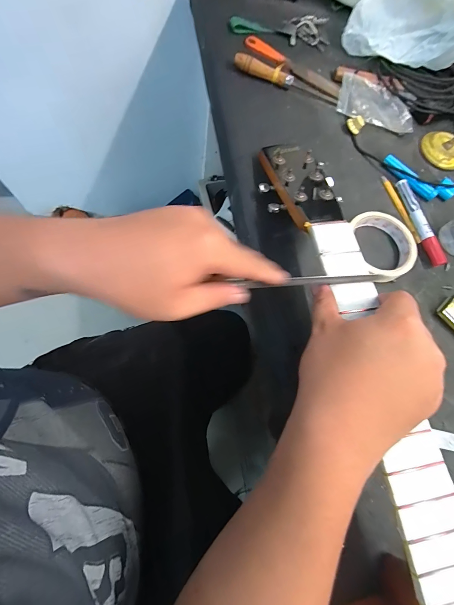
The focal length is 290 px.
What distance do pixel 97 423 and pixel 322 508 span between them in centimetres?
26.0

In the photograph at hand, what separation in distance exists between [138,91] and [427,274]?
76.7cm

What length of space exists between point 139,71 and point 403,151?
2.000ft

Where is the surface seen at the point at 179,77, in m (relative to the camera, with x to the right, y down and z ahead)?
(-0.112, -0.539, 0.688)

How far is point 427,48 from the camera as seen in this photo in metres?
0.46

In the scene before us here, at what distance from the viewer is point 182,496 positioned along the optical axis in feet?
1.51

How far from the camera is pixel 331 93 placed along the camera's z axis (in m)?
0.46

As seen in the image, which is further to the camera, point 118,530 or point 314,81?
point 314,81

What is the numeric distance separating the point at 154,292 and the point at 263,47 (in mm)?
505

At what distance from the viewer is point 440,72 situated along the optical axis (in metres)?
0.47

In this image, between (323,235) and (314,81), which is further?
(314,81)

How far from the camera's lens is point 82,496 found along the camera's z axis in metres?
0.27

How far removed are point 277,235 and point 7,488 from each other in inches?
14.00

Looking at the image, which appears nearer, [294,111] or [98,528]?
[98,528]

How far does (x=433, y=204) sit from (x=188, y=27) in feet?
1.92

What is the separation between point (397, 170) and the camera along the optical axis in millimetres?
420

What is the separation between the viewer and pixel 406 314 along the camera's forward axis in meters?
0.21

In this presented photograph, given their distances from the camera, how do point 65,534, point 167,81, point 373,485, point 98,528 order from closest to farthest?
point 65,534 → point 98,528 → point 373,485 → point 167,81

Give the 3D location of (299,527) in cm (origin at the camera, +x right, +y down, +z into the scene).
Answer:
(4.8, 15.0, 19.1)

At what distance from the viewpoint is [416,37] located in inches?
18.24

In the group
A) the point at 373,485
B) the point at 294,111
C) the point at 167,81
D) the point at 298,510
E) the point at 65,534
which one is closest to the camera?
the point at 298,510

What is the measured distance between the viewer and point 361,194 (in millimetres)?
410

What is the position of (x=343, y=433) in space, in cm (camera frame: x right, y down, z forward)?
(7.8, 8.7, 19.2)
